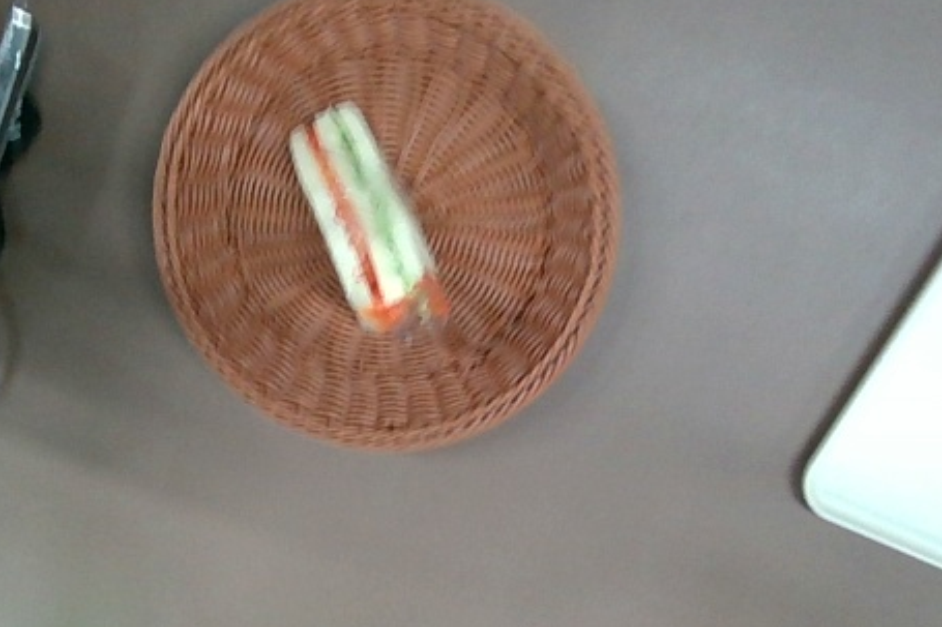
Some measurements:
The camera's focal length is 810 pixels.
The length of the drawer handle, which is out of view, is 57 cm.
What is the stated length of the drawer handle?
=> The stated length of the drawer handle is 57 cm.
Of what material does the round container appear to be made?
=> It appears to be made of woven wicker.
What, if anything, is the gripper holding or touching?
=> Nothing visible.
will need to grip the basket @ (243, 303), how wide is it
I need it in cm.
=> ~29.1cm
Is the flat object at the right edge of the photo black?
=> No, it is white.
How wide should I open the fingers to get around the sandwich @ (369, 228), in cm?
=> ~5.2cm
